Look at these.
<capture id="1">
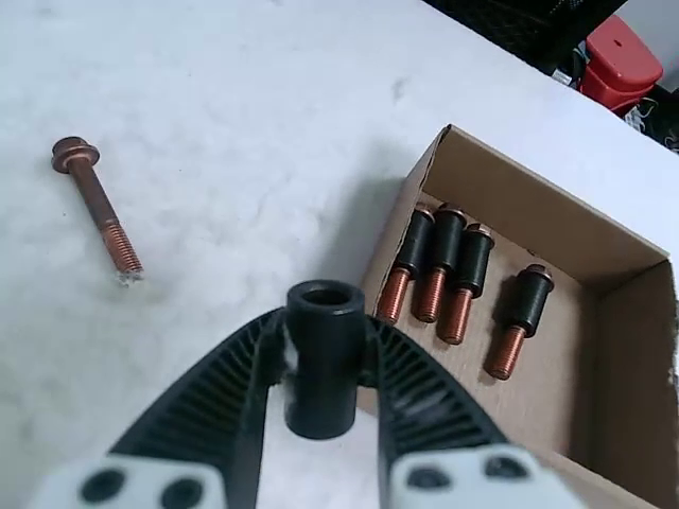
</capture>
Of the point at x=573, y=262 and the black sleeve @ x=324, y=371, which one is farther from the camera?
the point at x=573, y=262
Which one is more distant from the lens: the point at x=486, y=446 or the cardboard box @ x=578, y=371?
the cardboard box @ x=578, y=371
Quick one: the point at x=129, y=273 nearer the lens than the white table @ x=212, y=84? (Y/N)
Y
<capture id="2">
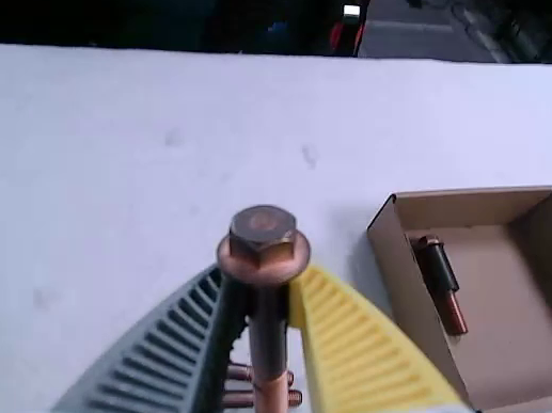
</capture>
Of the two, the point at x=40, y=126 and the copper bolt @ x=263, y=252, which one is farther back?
the point at x=40, y=126
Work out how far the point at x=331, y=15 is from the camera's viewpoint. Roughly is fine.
745 mm
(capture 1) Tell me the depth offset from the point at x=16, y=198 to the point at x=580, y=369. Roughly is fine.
62 mm
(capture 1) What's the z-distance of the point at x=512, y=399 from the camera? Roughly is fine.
256 mm
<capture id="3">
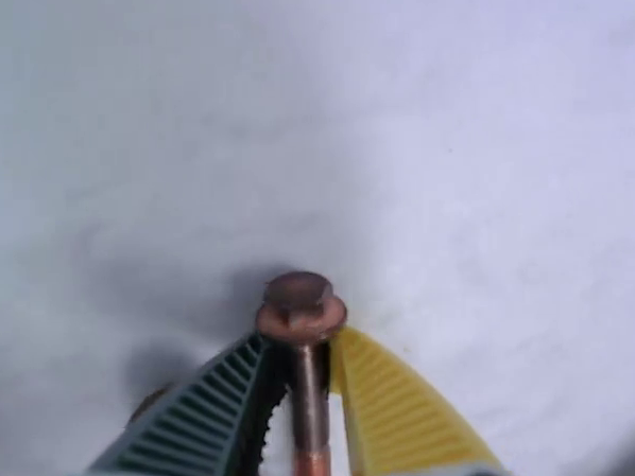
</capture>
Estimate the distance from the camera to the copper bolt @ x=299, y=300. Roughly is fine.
107 mm
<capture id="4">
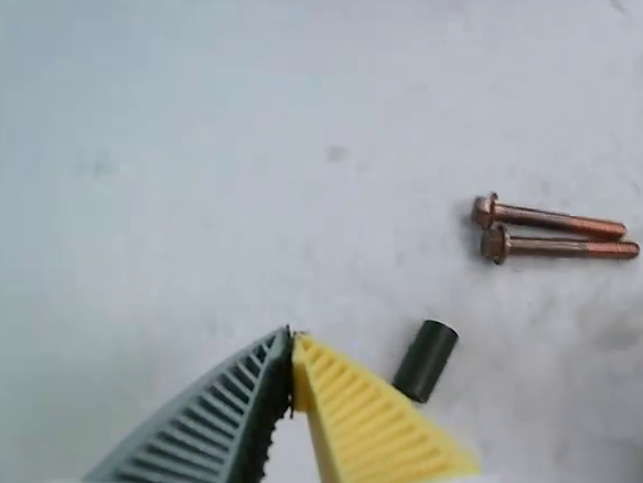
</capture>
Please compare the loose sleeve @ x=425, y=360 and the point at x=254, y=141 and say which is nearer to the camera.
the loose sleeve @ x=425, y=360
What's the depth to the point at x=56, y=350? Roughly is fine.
263 mm
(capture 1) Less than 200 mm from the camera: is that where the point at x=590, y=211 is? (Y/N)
N
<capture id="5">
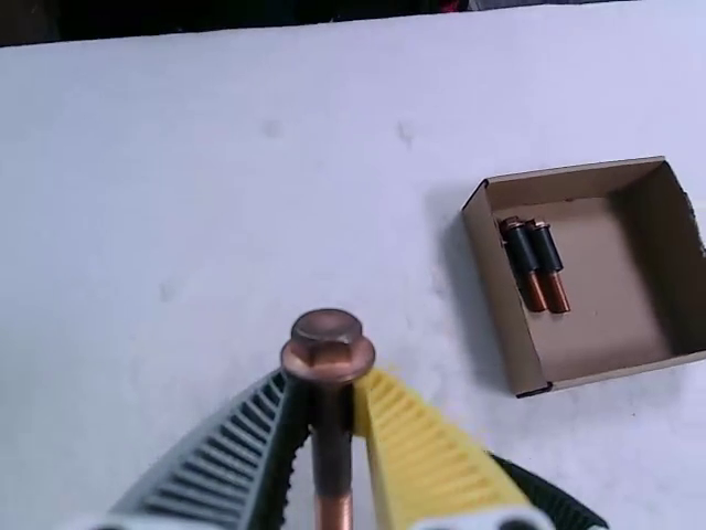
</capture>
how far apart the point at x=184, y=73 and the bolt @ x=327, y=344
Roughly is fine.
379 mm
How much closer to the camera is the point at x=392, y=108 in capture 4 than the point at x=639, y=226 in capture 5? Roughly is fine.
107 mm
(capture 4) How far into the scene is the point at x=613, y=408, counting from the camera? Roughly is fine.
218 mm
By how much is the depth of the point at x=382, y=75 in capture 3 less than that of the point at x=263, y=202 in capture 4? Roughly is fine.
181 mm
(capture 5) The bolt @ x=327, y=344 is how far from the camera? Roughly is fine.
108 mm
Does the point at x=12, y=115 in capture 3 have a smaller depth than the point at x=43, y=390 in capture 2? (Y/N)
Y
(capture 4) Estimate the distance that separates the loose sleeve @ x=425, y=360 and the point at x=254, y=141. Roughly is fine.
171 mm
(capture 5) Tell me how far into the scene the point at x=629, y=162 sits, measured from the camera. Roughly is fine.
380 mm
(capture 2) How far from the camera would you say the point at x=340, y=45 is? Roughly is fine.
820 mm
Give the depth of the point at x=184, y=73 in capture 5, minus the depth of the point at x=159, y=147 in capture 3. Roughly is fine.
308 mm
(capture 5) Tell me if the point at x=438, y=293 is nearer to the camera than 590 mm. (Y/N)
Y
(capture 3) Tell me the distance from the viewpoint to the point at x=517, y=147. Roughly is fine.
117 mm
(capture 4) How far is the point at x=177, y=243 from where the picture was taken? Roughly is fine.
284 mm
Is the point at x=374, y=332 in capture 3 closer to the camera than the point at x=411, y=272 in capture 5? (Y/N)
Y
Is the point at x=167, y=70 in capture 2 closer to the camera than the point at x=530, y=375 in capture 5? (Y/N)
N
